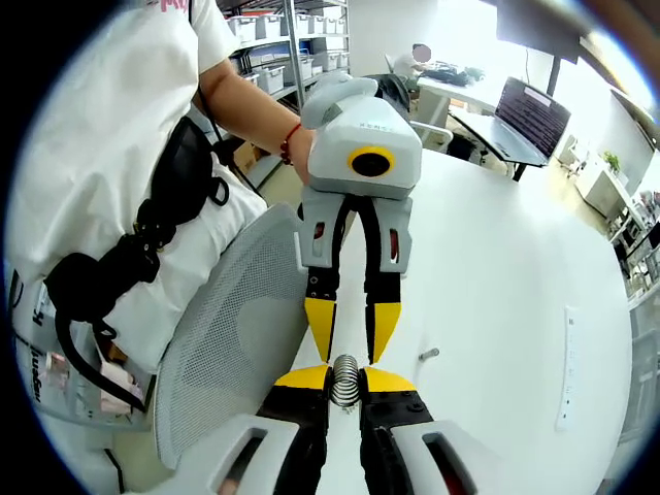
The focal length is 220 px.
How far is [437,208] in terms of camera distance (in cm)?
46.2

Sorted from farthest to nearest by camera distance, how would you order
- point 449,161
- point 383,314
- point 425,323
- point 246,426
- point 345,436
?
point 449,161, point 425,323, point 345,436, point 383,314, point 246,426

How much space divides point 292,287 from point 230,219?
0.156 meters

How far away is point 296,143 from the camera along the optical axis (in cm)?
20.7

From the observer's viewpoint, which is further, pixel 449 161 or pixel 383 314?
pixel 449 161

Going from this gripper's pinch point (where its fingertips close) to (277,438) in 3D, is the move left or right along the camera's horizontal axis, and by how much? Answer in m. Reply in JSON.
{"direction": "left", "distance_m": 0.022}

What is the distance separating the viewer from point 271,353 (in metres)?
0.323

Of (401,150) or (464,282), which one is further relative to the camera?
(464,282)

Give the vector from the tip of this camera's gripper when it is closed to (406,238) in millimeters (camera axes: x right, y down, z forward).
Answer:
(47, -81, 35)

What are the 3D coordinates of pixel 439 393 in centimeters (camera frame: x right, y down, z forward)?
(15.6, 20.2, 27.4)

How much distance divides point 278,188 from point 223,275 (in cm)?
148.4

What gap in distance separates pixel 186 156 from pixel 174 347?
21.8cm

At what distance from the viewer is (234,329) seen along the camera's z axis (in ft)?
0.914

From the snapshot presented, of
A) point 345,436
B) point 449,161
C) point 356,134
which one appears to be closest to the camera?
point 356,134

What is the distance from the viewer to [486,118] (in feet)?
1.934

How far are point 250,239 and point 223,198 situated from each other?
75 mm

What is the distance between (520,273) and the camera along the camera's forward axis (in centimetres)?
36.5

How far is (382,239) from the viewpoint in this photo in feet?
0.522

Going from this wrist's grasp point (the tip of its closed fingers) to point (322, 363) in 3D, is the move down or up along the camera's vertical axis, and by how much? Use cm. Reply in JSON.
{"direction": "down", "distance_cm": 9.1}

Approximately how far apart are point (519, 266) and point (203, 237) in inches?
22.78

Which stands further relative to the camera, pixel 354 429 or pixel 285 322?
pixel 285 322

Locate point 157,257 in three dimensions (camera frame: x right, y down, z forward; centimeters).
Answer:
(-16.1, -0.6, 14.3)

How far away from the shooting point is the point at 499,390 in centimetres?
25.7

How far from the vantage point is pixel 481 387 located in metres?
0.267

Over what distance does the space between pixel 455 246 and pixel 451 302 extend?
0.412 ft

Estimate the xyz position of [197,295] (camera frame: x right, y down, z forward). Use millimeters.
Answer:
(-180, 40, 233)

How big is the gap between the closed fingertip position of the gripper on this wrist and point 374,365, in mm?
212
